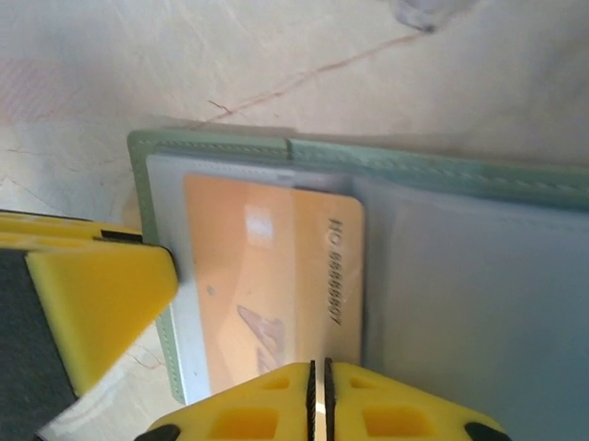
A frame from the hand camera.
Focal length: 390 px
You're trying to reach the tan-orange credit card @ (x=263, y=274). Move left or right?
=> Left
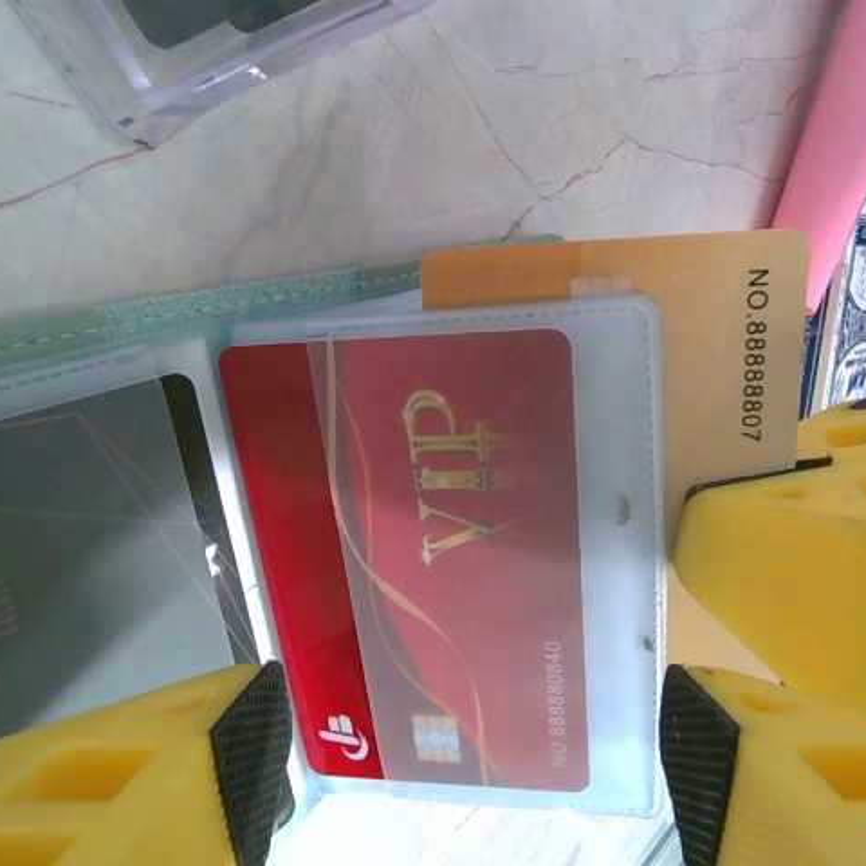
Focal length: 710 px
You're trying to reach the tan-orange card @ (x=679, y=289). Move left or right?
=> Right
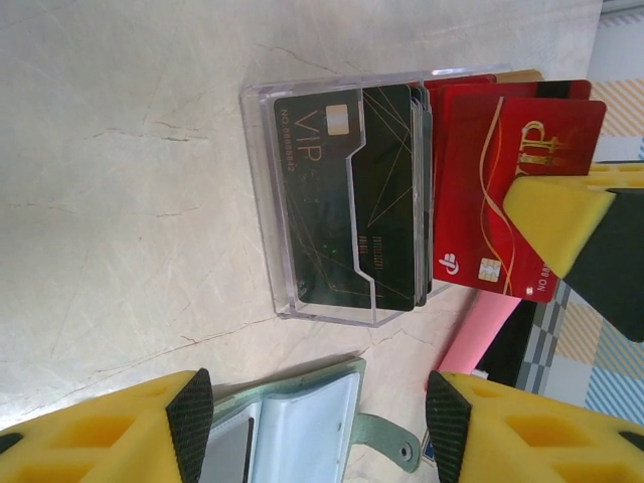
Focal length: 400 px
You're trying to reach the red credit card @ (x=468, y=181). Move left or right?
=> Right
